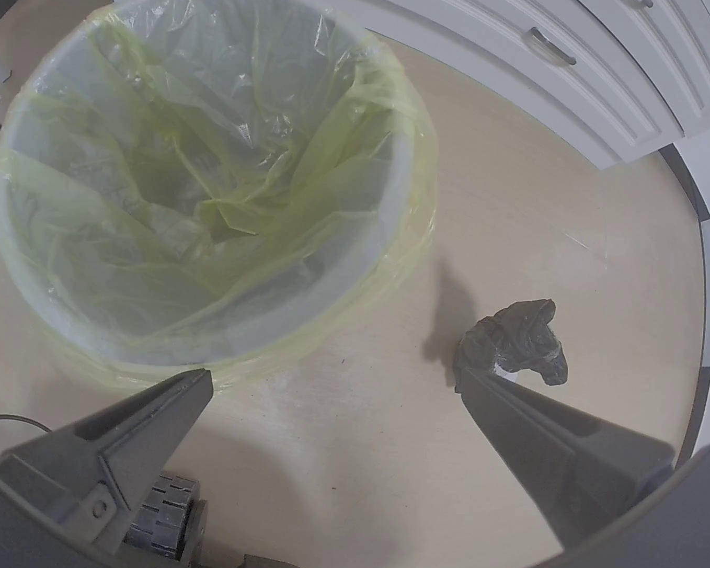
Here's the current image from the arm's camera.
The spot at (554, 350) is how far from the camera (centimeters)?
Roughly 24.5 centimeters from the viewpoint.
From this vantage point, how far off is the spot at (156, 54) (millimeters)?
114 millimeters.
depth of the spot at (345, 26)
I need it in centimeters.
Estimated at 11.5 centimeters.
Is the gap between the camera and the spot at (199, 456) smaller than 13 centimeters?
No.
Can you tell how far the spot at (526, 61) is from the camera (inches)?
14.0 inches, roughly.
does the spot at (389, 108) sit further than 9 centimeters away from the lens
Yes.
